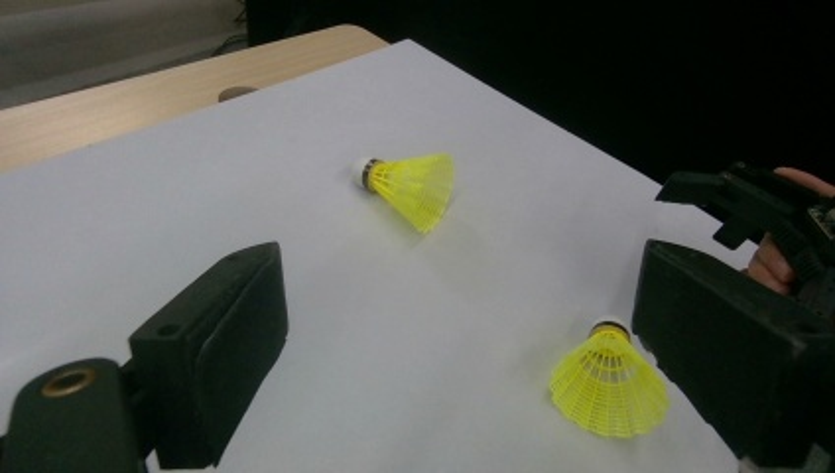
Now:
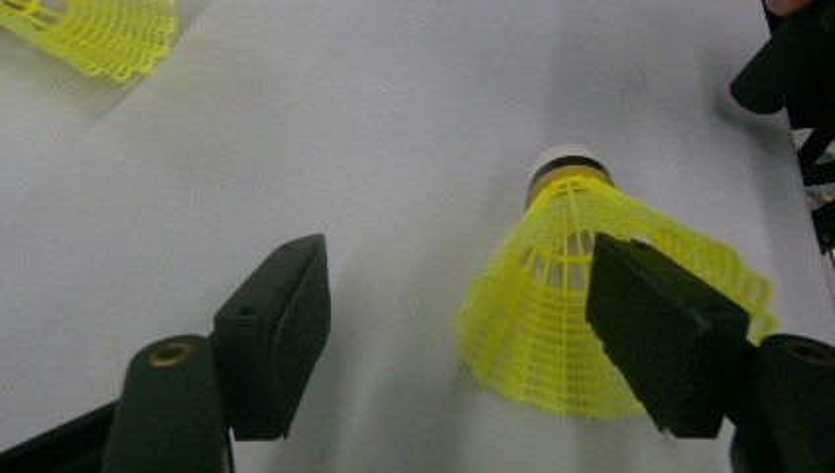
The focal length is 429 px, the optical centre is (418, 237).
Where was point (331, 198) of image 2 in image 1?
[502, 309]
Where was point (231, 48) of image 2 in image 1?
[464, 225]
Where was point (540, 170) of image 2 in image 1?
[598, 323]
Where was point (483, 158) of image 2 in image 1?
[572, 310]
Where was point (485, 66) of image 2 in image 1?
[583, 261]
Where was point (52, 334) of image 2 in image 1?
[399, 331]
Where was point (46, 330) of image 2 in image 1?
[397, 328]
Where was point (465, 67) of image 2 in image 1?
[572, 260]
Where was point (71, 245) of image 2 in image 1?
[404, 299]
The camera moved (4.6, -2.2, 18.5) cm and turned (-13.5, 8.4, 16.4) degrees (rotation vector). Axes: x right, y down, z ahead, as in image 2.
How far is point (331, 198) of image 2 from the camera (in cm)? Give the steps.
Same point in image 1: (502, 309)
Lens distortion: small
With the camera's turn undone = (502, 309) rotated by (13.5, -8.4, -16.4) degrees = (440, 191)
Disparity in x = 440 − 331 = 109 px
Pixels from centre = 440 − 418 = 22 px
Depth = (focal length × move right − pixels from centre × move ahead) ÷ disparity = (429 × 4.6 − 22 × 18.5) ÷ 109 = (1973.4 − 407) ÷ 109 = 1566.4 ÷ 109 = 14.4 cm
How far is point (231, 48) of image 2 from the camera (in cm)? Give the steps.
Same point in image 1: (464, 225)
Lens distortion: small
With the camera's turn undone = (464, 225) rotated by (13.5, -8.4, -16.4) degrees = (382, 119)
Disparity in x = 382 − 231 = 151 px
Pixels from centre = 382 − 418 = -36 px
Depth = (focal length × move right − pixels from centre × move ahead) ÷ disparity = (429 × 4.6 − (-36) × 18.5) ÷ 151 = (1973.4 − (-666)) ÷ 151 = 2639.4 ÷ 151 = 17.5 cm
